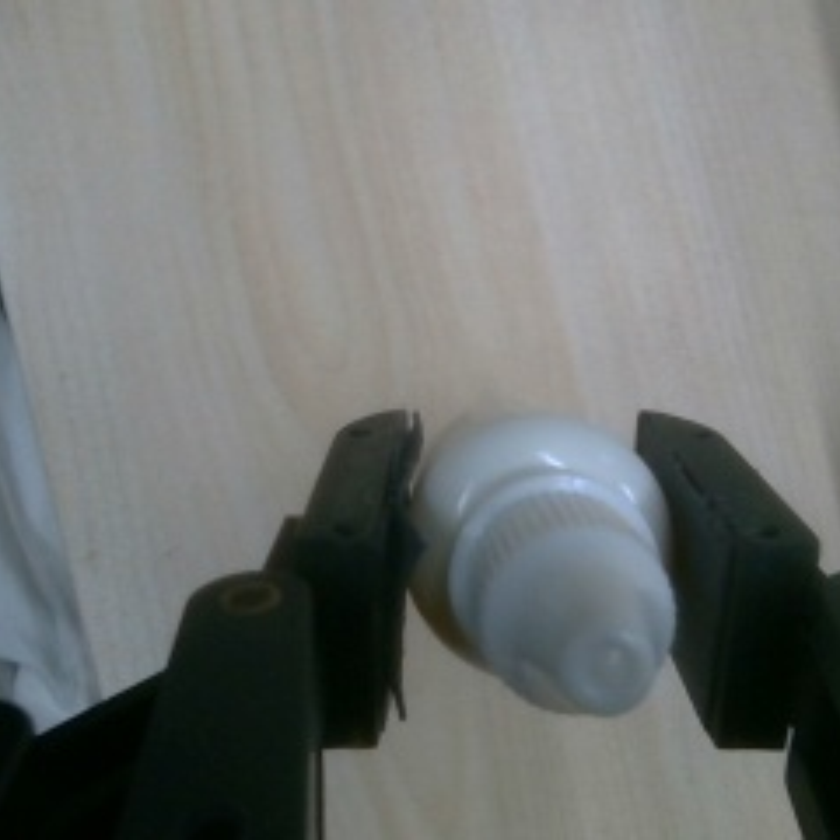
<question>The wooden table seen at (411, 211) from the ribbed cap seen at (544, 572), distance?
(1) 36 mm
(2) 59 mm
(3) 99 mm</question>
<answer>(3)</answer>
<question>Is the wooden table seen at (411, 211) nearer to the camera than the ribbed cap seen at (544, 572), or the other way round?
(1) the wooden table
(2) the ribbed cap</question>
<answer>(2)</answer>
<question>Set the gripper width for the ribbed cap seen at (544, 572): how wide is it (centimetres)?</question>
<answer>2.2 cm</answer>
